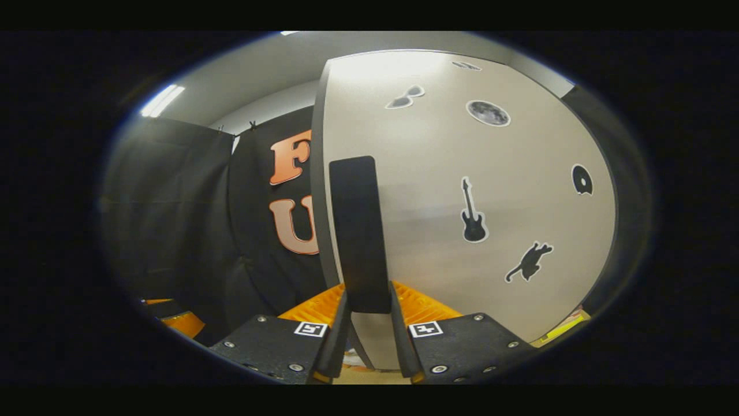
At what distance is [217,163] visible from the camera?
0.62m

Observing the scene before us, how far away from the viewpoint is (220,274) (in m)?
0.61

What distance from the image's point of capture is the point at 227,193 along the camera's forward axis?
63.1 centimetres

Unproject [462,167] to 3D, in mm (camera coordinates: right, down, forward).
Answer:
(73, -40, 129)

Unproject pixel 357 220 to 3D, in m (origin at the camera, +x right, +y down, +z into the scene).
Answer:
(-0.008, 0.005, 0.110)

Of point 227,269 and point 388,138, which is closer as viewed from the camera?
point 388,138

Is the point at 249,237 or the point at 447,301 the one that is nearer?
the point at 447,301

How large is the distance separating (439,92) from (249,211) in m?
0.75

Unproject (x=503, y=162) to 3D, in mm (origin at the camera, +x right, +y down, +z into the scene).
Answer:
(113, -48, 122)

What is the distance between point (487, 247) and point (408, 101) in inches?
6.51

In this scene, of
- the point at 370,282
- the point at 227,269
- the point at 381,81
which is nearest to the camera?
the point at 370,282

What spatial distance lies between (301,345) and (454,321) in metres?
0.07

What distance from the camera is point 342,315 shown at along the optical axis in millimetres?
87

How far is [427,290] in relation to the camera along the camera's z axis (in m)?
0.13

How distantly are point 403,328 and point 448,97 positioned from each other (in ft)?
0.71

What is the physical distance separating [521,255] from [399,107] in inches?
7.36

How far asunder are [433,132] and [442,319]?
0.509ft

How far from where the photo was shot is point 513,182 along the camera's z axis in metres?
0.12

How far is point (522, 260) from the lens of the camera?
112 millimetres

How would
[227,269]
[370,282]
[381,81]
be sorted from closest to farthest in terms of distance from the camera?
[370,282] < [381,81] < [227,269]

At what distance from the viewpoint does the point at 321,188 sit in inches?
5.83

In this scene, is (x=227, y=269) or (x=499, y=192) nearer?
(x=499, y=192)

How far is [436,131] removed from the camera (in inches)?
5.38
